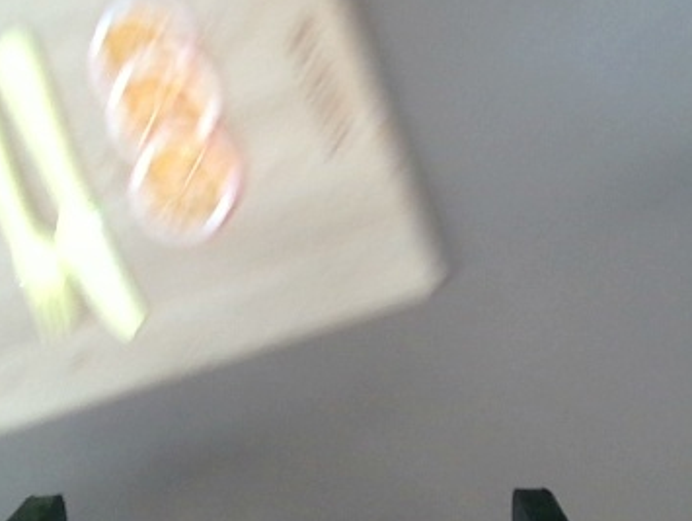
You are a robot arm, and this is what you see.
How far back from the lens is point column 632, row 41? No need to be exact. 373 millimeters
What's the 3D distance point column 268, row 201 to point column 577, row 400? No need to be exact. 197 millimeters
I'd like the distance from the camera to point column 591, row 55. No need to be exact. 377 millimeters
